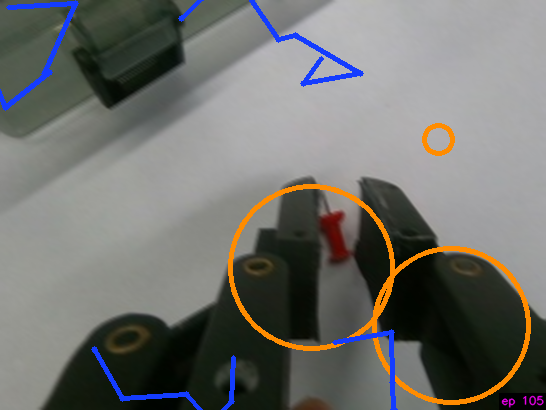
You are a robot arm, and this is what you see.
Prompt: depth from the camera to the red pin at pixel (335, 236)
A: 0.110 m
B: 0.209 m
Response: A

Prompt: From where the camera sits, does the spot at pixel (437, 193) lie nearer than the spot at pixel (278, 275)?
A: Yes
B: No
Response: B

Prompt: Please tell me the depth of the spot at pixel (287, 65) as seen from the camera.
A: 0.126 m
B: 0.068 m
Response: A

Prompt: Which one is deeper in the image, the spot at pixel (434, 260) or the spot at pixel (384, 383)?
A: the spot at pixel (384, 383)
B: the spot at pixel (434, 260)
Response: A

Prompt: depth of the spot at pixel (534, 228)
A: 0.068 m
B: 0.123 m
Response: B

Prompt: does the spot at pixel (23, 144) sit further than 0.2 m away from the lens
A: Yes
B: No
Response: B

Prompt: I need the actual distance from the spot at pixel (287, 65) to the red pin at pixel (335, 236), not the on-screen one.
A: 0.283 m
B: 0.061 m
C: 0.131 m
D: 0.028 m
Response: B

